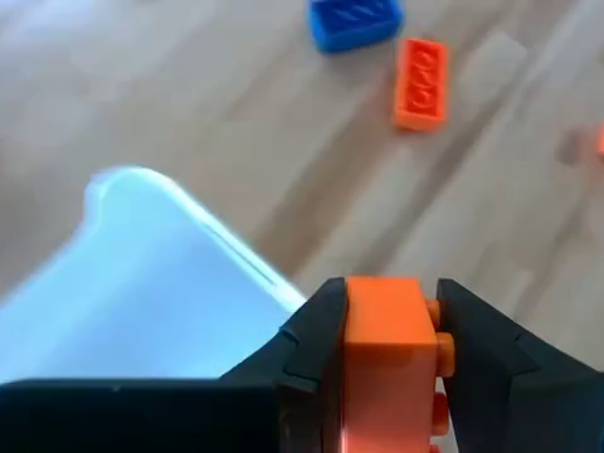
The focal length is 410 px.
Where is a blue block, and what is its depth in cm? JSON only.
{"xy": [354, 24], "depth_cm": 29.8}
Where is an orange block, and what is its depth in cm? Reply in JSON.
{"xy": [420, 93], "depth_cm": 29.2}
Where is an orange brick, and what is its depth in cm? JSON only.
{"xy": [390, 335], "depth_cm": 8.4}
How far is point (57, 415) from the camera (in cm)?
3.4
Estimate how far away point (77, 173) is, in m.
0.262
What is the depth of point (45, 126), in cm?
26.6
